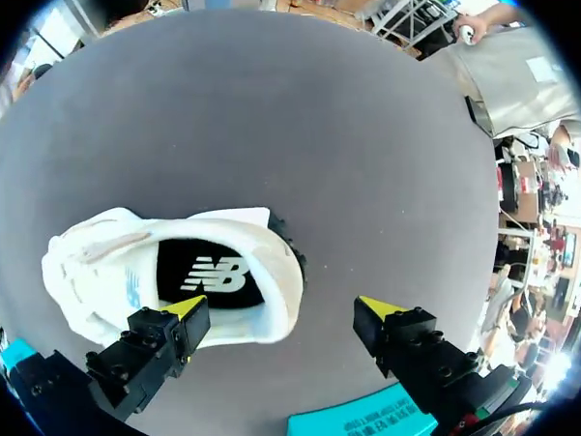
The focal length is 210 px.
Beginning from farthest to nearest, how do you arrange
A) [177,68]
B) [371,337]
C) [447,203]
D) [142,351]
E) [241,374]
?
[447,203], [241,374], [177,68], [371,337], [142,351]

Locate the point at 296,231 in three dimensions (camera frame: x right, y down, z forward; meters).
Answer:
(0.006, 0.014, 0.208)

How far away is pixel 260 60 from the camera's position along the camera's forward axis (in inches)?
7.42

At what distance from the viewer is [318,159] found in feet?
0.690

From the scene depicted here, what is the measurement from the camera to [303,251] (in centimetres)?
21.1

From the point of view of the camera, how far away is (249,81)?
0.616ft

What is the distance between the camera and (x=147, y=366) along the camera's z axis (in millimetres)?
38

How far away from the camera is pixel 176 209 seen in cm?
17.8

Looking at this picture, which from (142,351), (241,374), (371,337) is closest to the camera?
(142,351)

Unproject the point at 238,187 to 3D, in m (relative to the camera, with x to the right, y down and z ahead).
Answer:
(-0.050, -0.030, 0.192)

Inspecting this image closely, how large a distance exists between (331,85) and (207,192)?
193mm

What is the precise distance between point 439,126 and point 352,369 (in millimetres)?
428

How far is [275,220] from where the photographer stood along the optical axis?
0.201 m

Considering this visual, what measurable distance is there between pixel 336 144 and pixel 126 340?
0.785ft

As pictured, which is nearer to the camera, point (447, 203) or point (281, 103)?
point (281, 103)

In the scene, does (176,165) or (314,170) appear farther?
(314,170)

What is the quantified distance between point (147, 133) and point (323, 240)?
22.4cm

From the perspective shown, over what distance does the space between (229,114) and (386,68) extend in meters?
0.256

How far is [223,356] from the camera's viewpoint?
195 millimetres

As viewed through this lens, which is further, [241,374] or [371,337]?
[241,374]

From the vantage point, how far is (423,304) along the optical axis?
0.266 meters

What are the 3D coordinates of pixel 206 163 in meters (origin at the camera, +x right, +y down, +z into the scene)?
(-0.082, -0.053, 0.183)

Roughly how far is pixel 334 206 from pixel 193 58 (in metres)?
0.246
